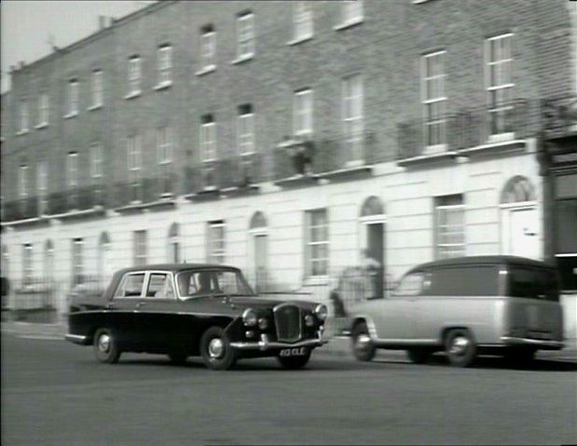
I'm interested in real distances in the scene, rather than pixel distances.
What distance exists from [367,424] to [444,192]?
30.8 feet

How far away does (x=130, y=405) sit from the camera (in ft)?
33.2

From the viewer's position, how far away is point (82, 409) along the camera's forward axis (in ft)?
33.1

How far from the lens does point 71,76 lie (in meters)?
14.7

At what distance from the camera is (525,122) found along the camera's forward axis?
11016 mm

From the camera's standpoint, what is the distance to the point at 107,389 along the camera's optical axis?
39.5 feet

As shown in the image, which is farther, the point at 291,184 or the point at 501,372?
the point at 291,184

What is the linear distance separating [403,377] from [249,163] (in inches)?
605

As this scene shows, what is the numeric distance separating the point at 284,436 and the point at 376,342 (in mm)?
9963

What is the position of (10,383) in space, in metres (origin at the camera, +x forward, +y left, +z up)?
(13.42, 3.20, -1.85)

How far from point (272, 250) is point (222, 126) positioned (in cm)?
330

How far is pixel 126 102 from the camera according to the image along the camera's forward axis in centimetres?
2238

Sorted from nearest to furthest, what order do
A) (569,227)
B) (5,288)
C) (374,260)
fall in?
1. (5,288)
2. (569,227)
3. (374,260)

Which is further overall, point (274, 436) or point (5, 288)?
point (274, 436)

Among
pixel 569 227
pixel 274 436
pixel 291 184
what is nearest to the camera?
pixel 274 436

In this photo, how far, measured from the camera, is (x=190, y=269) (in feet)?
51.3

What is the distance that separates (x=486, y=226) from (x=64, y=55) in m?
6.01

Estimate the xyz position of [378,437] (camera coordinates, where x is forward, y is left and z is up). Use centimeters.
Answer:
(630, -49, -116)

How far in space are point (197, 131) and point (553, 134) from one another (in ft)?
52.9

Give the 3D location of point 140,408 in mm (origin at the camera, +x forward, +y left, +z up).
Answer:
(9812, 1247, -1561)

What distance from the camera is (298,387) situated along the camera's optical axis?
441 inches

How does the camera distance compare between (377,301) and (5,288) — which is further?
(377,301)

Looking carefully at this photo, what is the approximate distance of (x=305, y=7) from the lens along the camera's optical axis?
21.9 m
